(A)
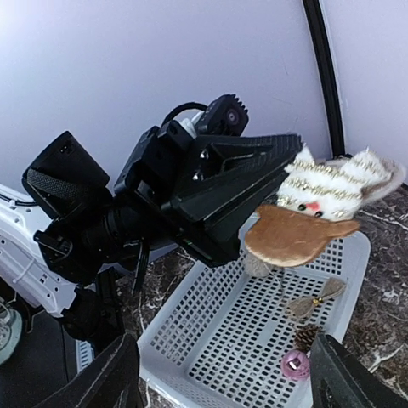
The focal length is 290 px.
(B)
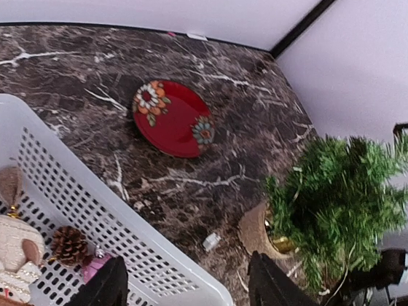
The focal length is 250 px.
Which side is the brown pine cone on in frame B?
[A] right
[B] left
B
